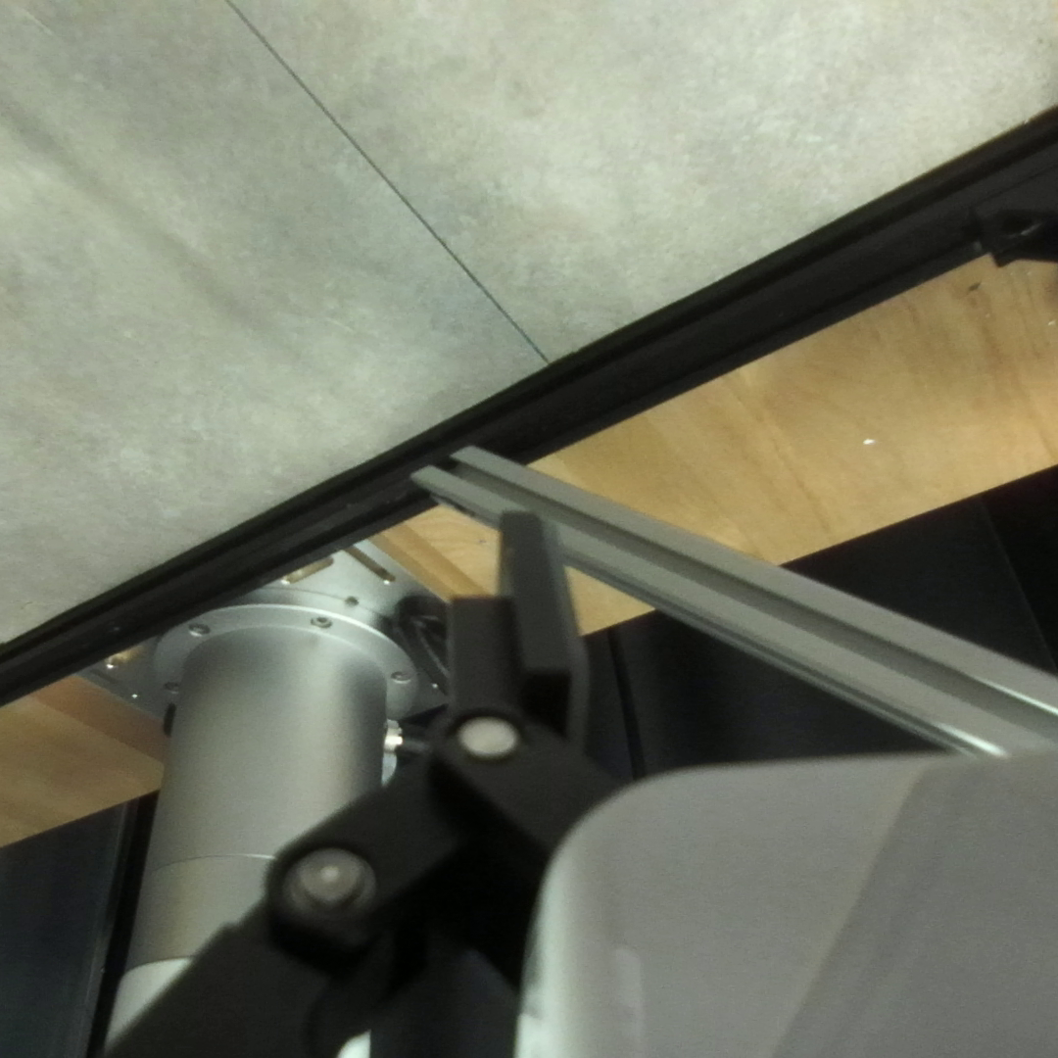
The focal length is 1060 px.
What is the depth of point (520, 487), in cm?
33.5
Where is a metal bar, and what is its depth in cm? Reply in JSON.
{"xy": [737, 597], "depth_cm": 26.5}
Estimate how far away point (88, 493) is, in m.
0.417
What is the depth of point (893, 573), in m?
0.545
